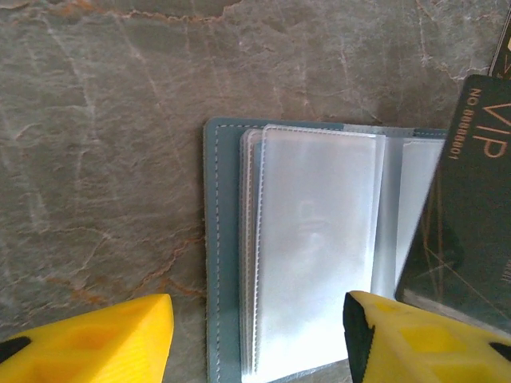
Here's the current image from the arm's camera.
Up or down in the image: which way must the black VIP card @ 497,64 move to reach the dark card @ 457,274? Down.
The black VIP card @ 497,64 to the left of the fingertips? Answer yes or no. No.
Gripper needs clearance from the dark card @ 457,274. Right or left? Left.
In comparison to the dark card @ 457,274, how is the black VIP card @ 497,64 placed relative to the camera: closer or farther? Farther.
